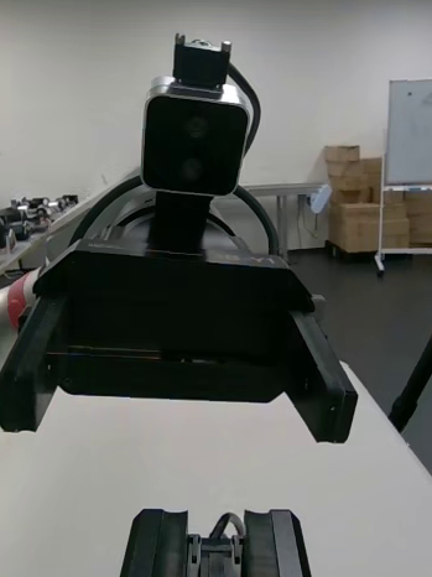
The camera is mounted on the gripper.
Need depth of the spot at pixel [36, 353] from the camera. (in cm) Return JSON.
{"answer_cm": 15}

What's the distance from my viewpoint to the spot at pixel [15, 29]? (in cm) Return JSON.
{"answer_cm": 493}

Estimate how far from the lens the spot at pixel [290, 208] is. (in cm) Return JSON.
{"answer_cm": 548}

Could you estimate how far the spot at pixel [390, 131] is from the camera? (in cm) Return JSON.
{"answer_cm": 454}

